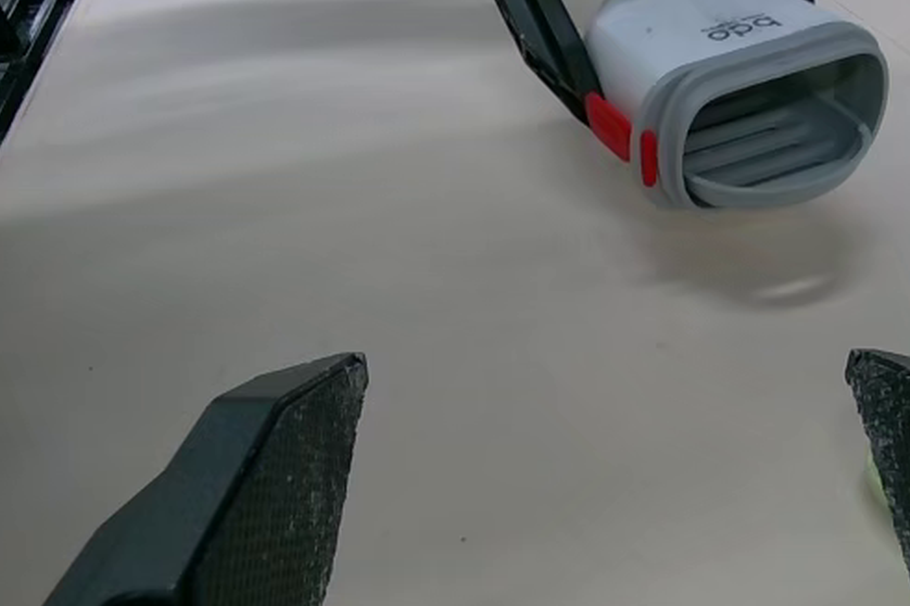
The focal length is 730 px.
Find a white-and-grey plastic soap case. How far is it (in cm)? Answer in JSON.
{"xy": [725, 108], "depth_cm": 20.9}
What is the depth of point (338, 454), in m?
0.091
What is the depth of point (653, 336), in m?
0.201
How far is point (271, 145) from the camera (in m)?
0.275
